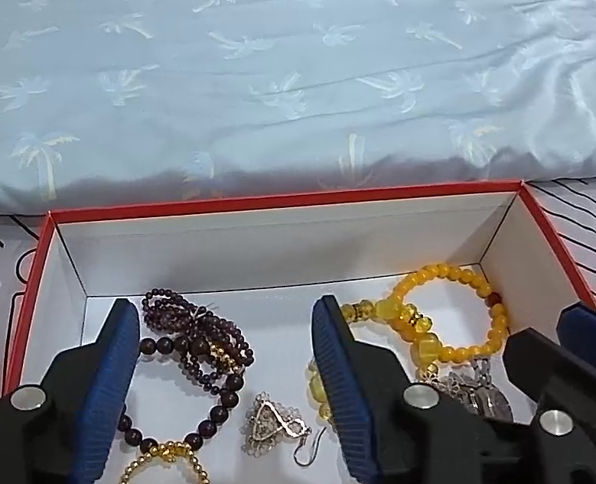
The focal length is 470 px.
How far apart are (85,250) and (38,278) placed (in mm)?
37

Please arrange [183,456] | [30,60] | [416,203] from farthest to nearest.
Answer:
[30,60]
[416,203]
[183,456]

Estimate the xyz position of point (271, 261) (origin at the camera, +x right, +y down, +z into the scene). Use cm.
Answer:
(-1.2, 0.9, 22.6)

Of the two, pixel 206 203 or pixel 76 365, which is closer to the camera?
pixel 76 365

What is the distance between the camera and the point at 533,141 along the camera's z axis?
0.297 metres

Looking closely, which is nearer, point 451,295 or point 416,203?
point 416,203

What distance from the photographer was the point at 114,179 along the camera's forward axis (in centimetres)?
23.6

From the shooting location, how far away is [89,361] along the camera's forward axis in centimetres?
8.9

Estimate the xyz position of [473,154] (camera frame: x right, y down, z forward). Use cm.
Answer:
(11.2, -5.2, 28.0)

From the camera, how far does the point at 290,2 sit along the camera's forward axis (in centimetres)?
39.5

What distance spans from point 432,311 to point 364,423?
172 millimetres

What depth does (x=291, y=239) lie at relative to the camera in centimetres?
21.8

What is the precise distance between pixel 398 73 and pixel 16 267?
0.287 m

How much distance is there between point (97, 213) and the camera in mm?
185

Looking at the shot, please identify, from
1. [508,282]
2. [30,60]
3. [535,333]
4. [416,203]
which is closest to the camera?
[535,333]

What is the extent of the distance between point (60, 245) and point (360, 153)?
0.169 meters

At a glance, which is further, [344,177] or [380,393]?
[344,177]

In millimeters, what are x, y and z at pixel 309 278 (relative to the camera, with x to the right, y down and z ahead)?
(6, 19, 242)

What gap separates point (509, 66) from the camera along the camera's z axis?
360mm

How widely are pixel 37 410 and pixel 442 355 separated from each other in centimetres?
19.2

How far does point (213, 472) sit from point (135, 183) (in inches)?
5.97

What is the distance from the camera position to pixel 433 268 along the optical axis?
25.4 centimetres

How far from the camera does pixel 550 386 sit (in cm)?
10.6
